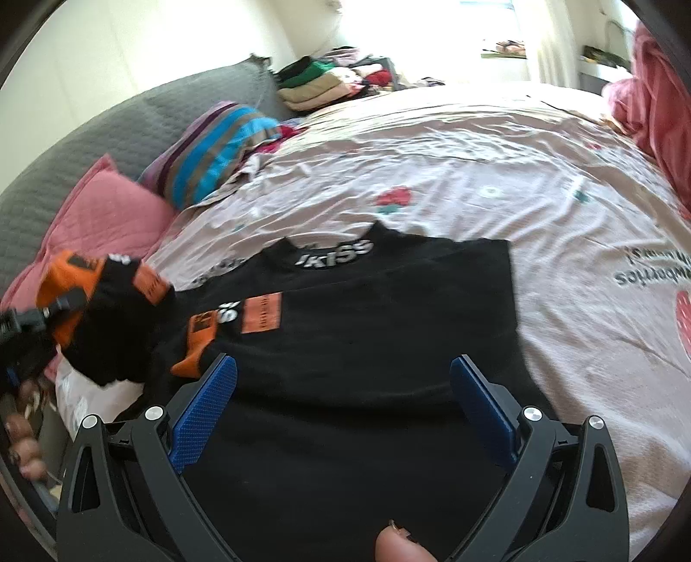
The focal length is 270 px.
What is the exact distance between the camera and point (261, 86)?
131.5cm

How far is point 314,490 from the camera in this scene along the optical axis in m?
0.132

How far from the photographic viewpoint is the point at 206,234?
0.511m

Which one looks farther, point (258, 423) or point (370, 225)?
point (370, 225)

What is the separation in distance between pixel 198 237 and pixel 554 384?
2.064 feet

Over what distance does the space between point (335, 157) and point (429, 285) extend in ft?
1.467

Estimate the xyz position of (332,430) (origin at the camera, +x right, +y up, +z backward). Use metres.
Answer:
(-0.007, -0.103, -0.166)

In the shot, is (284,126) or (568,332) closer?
(568,332)

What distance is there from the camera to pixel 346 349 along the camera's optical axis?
21.7 cm

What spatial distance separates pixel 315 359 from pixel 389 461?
0.103 m

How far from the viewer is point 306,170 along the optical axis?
0.561 metres

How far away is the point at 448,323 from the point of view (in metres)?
0.201

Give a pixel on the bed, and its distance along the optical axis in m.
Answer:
[497,173], 0.340 m

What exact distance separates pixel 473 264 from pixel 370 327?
111mm

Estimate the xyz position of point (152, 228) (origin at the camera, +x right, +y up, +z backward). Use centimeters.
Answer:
(-58.0, 17.0, -64.2)

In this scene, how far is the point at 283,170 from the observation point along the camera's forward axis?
0.643 metres

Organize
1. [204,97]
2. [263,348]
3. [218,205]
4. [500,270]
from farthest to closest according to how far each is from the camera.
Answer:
[204,97] → [218,205] → [263,348] → [500,270]

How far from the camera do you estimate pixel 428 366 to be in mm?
182
